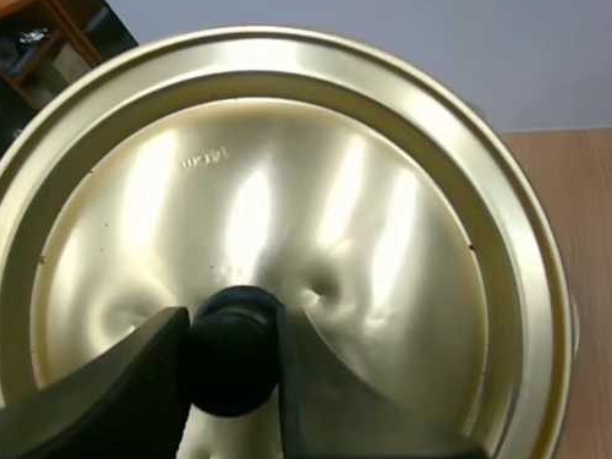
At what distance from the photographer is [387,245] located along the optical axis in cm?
14.5

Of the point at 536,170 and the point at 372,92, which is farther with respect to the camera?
the point at 536,170

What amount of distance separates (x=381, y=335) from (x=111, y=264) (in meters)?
0.086

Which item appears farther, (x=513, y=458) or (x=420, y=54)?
(x=420, y=54)

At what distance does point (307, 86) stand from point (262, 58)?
16 millimetres

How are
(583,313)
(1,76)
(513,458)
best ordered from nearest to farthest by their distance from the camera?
(513,458)
(583,313)
(1,76)

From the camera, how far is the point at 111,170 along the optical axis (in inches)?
5.89

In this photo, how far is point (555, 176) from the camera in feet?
1.569

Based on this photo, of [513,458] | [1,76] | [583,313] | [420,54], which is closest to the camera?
[513,458]

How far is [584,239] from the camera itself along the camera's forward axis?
17.05 inches

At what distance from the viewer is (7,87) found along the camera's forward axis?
1907 millimetres

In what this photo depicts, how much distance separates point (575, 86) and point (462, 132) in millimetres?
398

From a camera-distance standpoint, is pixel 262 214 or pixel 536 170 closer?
pixel 262 214

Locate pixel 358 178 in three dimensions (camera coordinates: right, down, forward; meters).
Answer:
(0.016, -0.016, 0.146)

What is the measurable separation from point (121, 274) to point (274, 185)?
5.6 centimetres

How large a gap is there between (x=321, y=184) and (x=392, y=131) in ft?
0.088

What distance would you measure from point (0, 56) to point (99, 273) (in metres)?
2.274

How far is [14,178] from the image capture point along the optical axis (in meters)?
0.142

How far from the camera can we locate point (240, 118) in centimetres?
14.8

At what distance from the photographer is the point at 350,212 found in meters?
0.145

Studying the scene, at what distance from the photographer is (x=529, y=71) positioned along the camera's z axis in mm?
456

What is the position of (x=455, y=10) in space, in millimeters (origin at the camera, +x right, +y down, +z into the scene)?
(133, -195, 417)

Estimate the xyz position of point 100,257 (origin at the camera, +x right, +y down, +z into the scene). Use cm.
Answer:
(-6.5, 0.9, 14.9)
